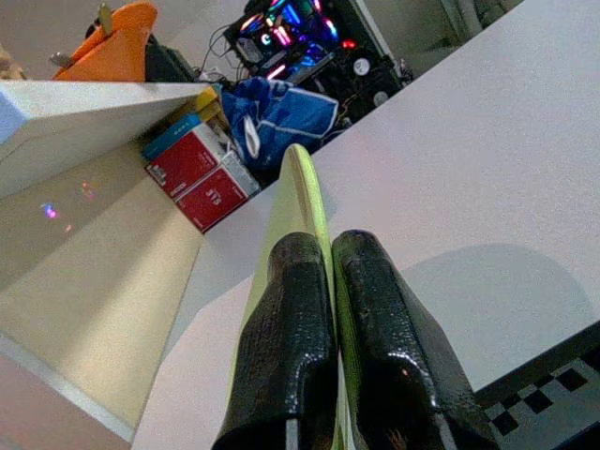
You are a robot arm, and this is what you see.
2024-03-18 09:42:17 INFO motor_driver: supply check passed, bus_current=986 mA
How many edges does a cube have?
12 edges
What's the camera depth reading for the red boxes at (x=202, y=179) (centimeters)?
Depth: 92.0 centimeters.
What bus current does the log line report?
986 mA
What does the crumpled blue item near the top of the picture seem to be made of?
Fabric or cloth
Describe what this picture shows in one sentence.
Two black gripper fingers hold a thin pale yellow-green object above a white surface, with various items and colourful lights in the background.
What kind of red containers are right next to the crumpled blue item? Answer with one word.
Boxes
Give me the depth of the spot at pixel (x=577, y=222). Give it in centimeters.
Its depth is about 23.1 centimeters.
